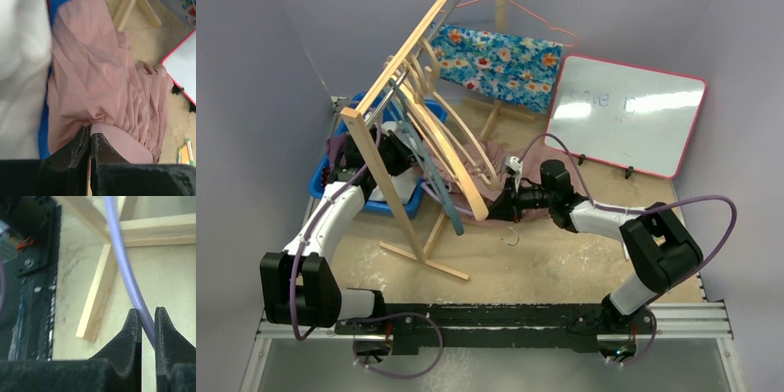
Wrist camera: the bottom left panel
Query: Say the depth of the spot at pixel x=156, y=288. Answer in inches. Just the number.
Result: 11.7
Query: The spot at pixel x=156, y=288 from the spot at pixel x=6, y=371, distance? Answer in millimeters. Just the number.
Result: 272
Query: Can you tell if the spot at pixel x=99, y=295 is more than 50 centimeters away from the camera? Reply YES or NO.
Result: NO.
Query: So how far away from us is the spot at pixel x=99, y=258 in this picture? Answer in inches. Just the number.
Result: 14.7
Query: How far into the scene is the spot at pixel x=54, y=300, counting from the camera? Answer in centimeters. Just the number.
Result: 39.1
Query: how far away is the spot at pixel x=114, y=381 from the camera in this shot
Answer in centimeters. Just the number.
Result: 4.0
